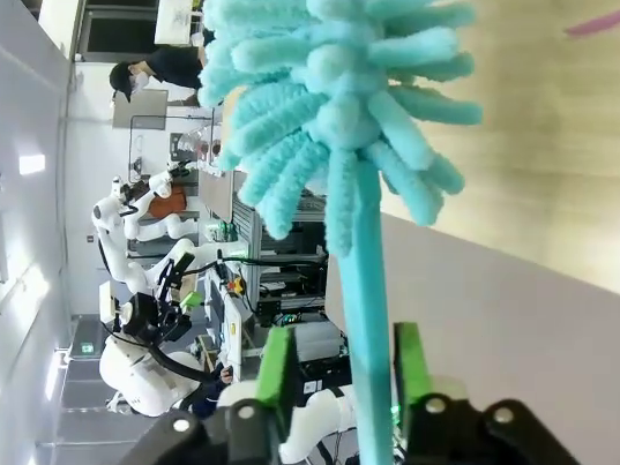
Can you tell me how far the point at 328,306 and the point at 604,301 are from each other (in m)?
0.794

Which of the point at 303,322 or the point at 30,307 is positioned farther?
the point at 30,307

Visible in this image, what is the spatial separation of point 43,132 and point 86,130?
119.8cm

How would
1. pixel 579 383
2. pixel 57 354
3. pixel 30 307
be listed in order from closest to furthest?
pixel 579 383 < pixel 30 307 < pixel 57 354

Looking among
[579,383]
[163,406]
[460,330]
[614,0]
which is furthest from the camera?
[163,406]

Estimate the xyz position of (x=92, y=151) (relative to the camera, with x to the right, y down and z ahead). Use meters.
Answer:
(-3.282, -1.209, 5.650)

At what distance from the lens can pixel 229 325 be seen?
264.9 centimetres

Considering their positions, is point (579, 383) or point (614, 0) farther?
point (579, 383)

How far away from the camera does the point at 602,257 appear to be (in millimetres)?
131

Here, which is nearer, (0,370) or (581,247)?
(581,247)

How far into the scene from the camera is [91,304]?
622.8 centimetres

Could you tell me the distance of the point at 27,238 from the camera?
3.878 meters

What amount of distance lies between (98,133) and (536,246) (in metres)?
6.527

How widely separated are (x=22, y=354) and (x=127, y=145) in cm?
353.6

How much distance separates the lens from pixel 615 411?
0.382 m

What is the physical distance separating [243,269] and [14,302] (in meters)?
2.602

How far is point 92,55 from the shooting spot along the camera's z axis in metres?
5.192

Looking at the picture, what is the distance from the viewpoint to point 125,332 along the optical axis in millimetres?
677

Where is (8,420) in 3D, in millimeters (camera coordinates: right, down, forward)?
(-2599, 1585, 2642)

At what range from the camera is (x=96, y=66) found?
530.4cm

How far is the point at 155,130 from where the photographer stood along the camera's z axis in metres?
5.939

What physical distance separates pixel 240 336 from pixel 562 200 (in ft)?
7.933

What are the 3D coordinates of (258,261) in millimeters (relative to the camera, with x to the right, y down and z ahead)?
(-298, 165, 2376)
